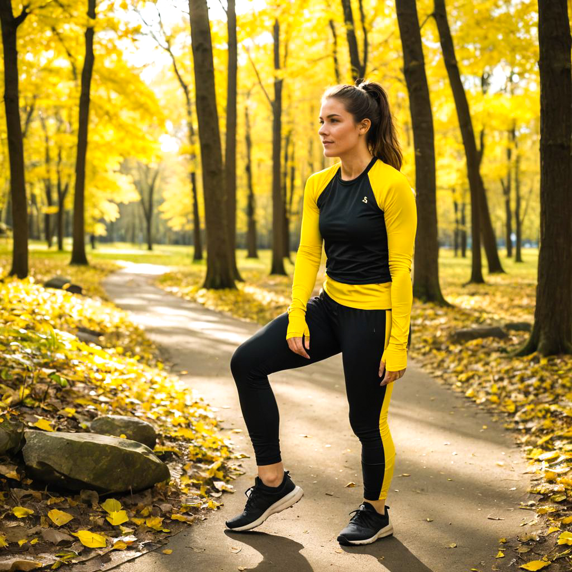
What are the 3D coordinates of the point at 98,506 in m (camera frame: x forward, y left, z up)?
(3.72, 1.11, -1.31)

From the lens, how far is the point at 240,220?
52594 mm

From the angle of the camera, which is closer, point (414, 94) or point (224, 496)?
point (224, 496)

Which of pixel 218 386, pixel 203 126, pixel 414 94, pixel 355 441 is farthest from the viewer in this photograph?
pixel 203 126

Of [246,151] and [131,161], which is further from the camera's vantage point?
[131,161]

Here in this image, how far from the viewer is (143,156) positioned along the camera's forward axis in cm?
2005

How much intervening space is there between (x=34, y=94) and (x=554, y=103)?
18.8 meters

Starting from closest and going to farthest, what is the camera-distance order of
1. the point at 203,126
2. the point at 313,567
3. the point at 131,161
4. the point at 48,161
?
the point at 313,567 < the point at 203,126 < the point at 48,161 < the point at 131,161

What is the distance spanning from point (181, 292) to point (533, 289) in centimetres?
970

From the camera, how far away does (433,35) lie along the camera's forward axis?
17.6m

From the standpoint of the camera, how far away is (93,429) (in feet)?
14.9

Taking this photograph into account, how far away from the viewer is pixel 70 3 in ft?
40.0

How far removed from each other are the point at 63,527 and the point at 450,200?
47406 mm

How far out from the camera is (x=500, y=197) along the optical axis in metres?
49.9

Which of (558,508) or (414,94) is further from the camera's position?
(414,94)

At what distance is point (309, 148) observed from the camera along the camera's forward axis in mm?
36969

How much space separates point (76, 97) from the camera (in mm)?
20297

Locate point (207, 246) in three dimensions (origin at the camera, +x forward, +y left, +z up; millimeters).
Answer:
(15445, 1936, 972)

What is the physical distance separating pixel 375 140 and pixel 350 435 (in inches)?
123

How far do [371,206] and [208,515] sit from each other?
2161 millimetres

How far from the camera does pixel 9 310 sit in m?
7.82

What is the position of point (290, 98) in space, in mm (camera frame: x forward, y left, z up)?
(26406, -177, 7905)

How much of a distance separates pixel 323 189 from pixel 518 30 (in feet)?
46.0
